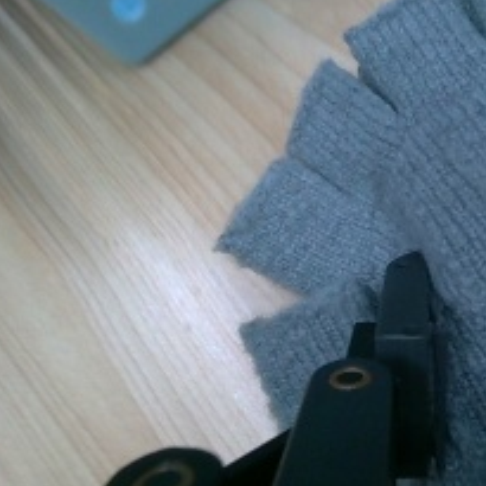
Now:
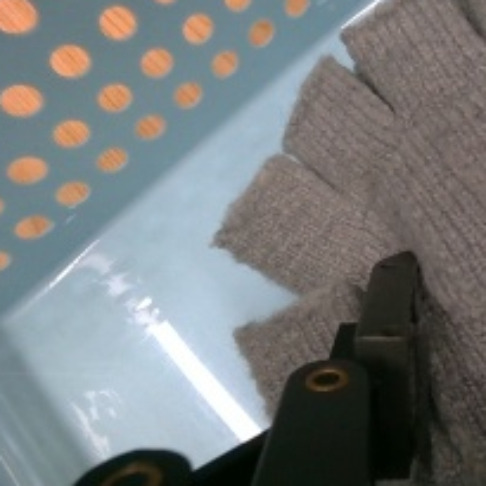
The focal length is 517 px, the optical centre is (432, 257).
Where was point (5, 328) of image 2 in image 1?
out of view
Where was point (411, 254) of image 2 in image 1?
moved
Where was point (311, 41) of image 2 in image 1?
out of view
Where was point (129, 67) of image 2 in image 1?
out of view
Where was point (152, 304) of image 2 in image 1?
out of view
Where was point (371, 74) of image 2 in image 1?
moved
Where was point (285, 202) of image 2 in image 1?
moved
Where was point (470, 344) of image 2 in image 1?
moved
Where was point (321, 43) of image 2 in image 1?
out of view
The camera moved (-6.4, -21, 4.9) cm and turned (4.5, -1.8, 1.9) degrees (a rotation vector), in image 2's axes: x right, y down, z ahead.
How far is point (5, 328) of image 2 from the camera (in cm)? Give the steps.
Match in image 1: out of view, so can't triangulate
Depth ≈ 16.7 cm
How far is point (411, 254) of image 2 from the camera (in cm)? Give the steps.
Match in image 1: it moved, so can't triangulate
Depth ≈ 10.9 cm
